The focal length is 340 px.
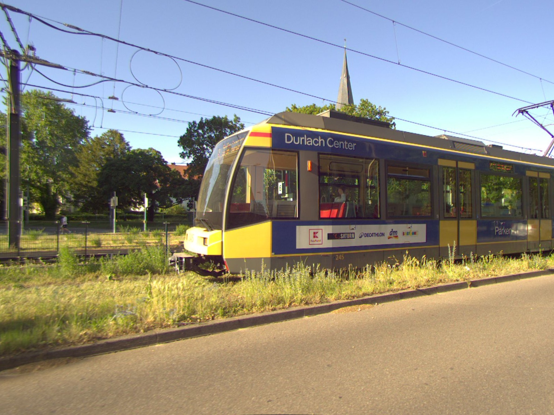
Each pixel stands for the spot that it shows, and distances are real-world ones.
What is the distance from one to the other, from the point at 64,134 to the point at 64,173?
21.2 feet

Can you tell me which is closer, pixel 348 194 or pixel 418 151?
pixel 418 151

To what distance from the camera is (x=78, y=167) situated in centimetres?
5561

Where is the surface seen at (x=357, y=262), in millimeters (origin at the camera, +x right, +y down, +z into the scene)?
(1672, 1097, 7057)

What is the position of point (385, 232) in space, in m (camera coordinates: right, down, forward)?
(2.39, 0.54, 7.46)

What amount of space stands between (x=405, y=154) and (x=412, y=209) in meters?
1.31

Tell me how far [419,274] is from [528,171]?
6.83m

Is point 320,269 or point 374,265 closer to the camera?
point 320,269

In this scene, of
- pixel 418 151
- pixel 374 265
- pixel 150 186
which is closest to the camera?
pixel 374 265

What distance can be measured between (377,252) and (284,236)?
90.3 inches

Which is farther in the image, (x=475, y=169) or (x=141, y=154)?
(x=141, y=154)

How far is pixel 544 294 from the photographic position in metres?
6.22

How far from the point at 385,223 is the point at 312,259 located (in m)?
2.02

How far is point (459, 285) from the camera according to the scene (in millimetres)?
6680

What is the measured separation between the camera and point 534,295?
241 inches

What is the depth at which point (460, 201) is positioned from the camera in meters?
8.86

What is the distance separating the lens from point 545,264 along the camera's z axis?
9037 mm

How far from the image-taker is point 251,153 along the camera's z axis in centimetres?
832

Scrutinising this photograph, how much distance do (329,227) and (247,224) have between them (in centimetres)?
170

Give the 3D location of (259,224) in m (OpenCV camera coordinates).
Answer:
(-0.31, 0.29, 6.09)

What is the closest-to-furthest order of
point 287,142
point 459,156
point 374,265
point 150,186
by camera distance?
point 287,142 < point 374,265 < point 459,156 < point 150,186

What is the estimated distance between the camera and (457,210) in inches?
347

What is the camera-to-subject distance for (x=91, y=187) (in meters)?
52.5
